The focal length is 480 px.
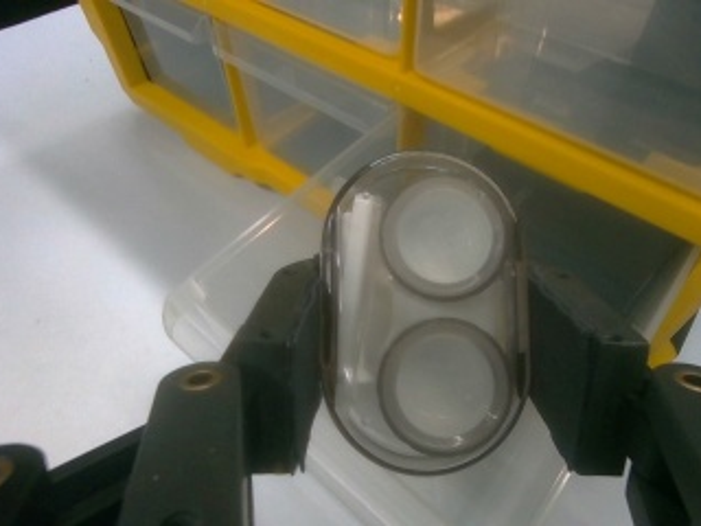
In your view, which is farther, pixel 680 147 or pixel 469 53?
pixel 469 53

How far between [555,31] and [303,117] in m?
0.15

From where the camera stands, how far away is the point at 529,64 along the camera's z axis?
5.79 inches

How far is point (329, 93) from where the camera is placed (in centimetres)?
21.0

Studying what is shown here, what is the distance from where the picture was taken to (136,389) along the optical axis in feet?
0.77

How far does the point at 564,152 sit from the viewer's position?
15.1cm

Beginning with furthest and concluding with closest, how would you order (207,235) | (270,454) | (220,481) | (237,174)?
(237,174) > (207,235) > (270,454) > (220,481)

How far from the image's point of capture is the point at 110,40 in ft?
1.09

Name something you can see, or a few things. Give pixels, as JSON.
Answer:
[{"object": "clear oval case", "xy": [419, 305]}]

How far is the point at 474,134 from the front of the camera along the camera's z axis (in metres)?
0.17

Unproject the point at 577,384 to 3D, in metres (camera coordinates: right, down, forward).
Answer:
(0.036, 0.019, 0.072)

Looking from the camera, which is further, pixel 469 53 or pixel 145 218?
pixel 145 218

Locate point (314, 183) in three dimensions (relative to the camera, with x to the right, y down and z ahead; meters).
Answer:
(-0.012, -0.028, 0.170)

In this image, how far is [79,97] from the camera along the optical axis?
0.39 m

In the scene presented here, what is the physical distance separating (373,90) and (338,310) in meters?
0.14

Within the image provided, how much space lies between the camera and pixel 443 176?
0.08 metres

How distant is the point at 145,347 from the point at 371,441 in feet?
0.64

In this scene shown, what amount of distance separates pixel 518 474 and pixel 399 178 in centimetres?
17.0
